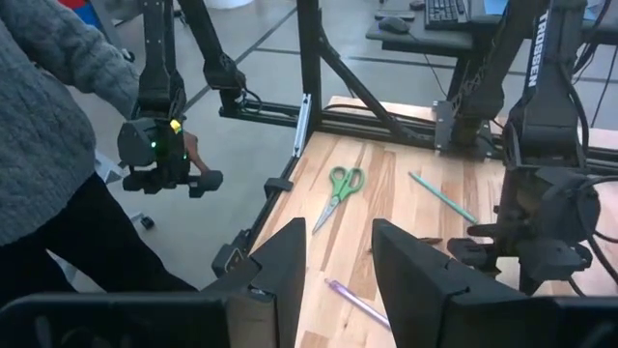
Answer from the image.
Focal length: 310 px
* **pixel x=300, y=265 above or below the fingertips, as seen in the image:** below
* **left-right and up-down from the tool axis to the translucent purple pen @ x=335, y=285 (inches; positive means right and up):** 1.3, -11.6
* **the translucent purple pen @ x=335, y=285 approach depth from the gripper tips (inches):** 12.7
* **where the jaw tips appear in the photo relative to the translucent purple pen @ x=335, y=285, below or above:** above
